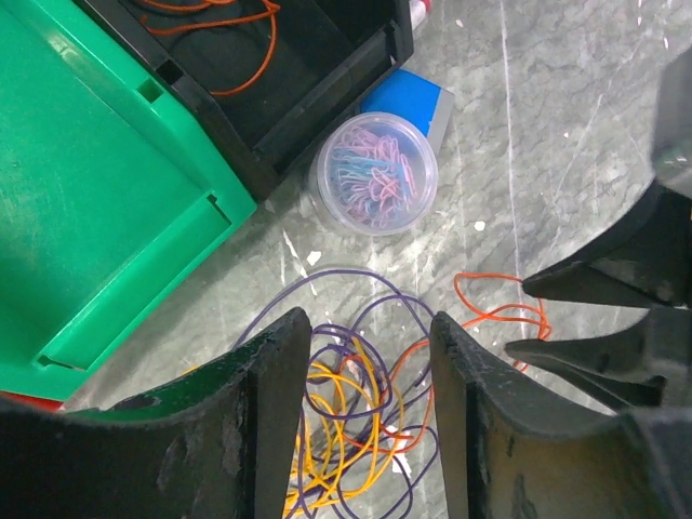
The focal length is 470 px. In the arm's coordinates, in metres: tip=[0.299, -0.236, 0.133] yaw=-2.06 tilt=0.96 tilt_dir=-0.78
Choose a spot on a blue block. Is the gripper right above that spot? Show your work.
Blue block: at (408, 98)
Spot straight below the gripper: (295, 296)
Offset right in the picture ≈ 0.057 m
Offset up in the picture ≈ 0.112 m
Picture right, in the arm's axes = (cos(yaw), sin(yaw)) = (cos(-2.06), sin(-2.06)) = (-0.470, -0.883)
Picture up, in the arm's axes = (-sin(yaw), cos(yaw)) = (0.883, -0.470)
Move = offset right × picture right + offset up × picture up = 0.057 × (-0.470, -0.883) + 0.112 × (0.883, -0.470) = (0.072, -0.103) m
New position = tip + move = (0.299, -0.236) + (0.072, -0.103) = (0.371, -0.339) m
Distance to move = √(0.072² + (-0.103)²) = 0.126 m
Lined up (within 0.02 m)? 0.126 ≥ 0.02, so no
